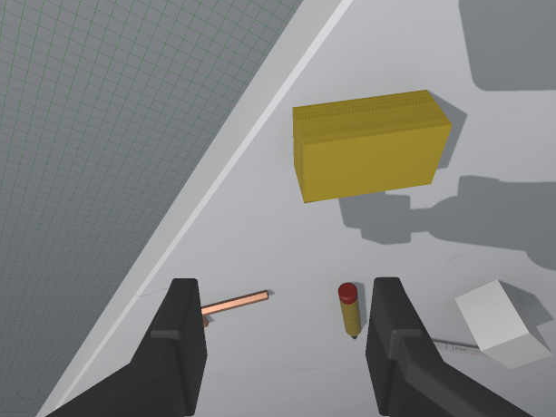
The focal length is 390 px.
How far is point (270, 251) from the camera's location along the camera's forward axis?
212 mm

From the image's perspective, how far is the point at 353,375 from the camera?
15.92 inches

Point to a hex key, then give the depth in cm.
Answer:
(233, 304), 24.0 cm

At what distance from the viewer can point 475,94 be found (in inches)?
6.02

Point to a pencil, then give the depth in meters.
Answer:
(458,347), 0.371 meters

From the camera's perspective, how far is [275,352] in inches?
12.66

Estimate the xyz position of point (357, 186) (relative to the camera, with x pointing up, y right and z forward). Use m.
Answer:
(0.008, 0.030, 0.150)

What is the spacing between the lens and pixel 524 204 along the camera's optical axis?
0.216 metres

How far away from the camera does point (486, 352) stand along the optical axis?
0.275 meters

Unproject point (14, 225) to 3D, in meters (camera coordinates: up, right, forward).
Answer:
(-0.059, -0.927, 1.387)

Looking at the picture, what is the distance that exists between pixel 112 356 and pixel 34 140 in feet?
3.576

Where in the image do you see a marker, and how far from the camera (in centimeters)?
(350, 309), 25.5 centimeters

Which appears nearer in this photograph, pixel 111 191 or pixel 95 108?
pixel 95 108

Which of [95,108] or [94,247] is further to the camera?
[94,247]

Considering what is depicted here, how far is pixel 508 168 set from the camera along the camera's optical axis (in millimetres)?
190

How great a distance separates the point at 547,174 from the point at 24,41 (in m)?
1.113

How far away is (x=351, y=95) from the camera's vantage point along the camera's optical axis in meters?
0.144

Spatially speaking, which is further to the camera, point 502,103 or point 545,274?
point 545,274

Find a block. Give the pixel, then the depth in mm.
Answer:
(367, 144), 134 mm

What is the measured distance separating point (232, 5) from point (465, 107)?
3.049 feet

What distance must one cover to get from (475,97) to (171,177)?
125.9 cm
